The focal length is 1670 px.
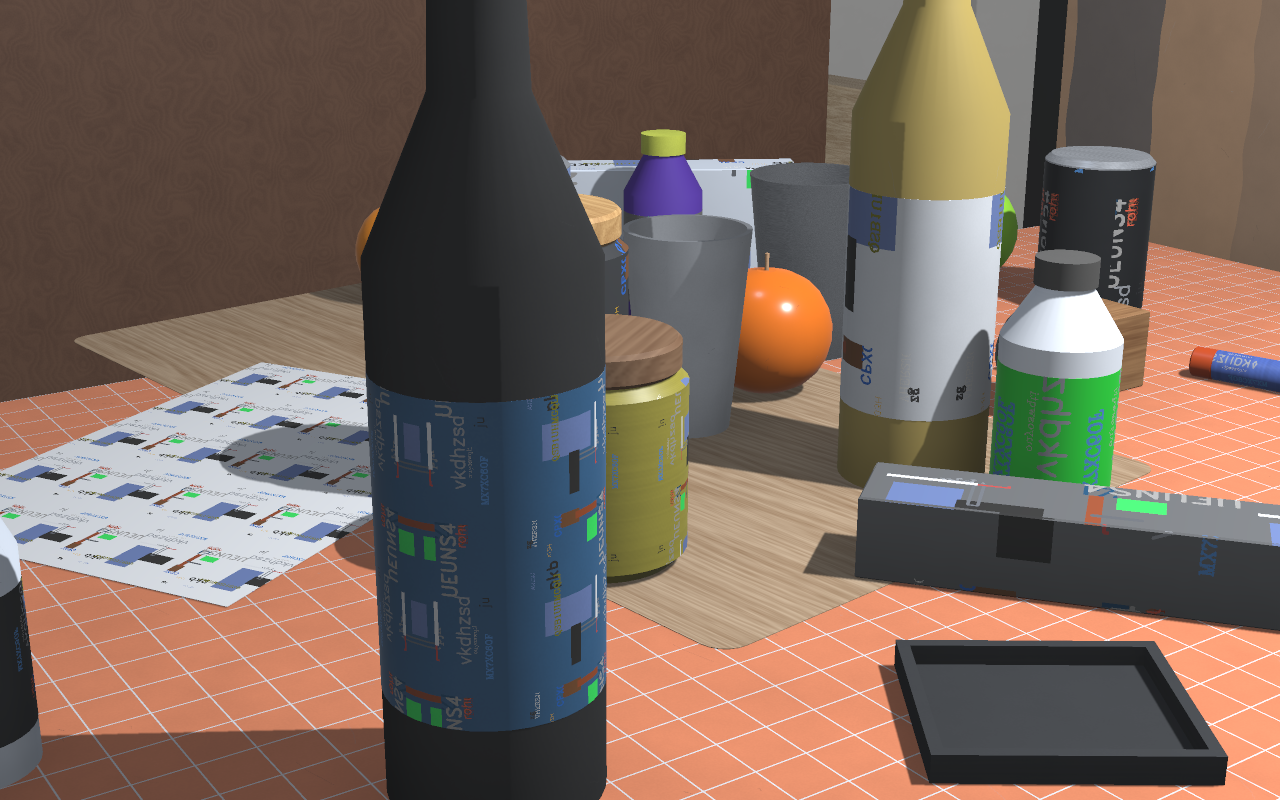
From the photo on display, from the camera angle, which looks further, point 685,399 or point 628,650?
point 685,399

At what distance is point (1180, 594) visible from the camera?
69.9 centimetres

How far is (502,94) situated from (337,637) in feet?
0.92

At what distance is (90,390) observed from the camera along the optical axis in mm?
997

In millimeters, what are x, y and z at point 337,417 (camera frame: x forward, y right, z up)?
(949, -172, -10)

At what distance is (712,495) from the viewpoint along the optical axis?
2.744 feet

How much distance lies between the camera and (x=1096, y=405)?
78.0 centimetres

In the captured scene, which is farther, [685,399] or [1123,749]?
[685,399]

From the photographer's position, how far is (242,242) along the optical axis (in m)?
1.39

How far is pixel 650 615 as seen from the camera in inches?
27.74

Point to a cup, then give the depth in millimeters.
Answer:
[694, 300], 886 millimeters

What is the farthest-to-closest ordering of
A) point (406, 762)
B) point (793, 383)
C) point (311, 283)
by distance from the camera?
point (311, 283) → point (793, 383) → point (406, 762)

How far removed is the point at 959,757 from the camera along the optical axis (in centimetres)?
57.5

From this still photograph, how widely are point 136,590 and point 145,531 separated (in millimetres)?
67

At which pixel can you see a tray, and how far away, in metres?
(1054, 714), 0.619 metres

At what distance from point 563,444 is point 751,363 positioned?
45.8 cm

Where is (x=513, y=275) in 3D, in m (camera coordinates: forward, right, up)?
(0.488, -0.037, 0.036)

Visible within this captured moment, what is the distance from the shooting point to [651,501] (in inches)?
28.51

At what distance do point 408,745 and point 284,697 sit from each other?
0.357 feet
